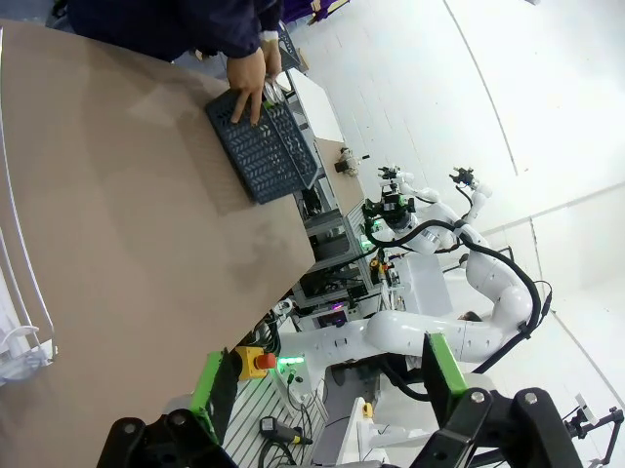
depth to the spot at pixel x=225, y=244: 27 in
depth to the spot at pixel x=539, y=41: 116 in
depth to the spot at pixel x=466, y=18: 126 in
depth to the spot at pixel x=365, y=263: 107 in
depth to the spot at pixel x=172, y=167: 23 in
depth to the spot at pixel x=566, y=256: 131 in
